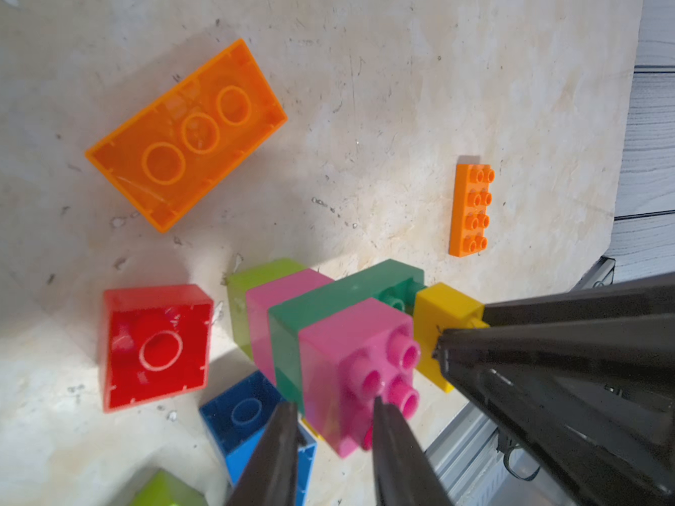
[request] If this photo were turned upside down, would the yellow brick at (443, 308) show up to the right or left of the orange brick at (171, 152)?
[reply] left
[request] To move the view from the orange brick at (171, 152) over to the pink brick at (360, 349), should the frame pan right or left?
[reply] right
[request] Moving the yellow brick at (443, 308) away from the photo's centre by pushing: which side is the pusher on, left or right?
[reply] left
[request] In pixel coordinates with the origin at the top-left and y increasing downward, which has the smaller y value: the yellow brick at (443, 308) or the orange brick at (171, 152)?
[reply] the orange brick
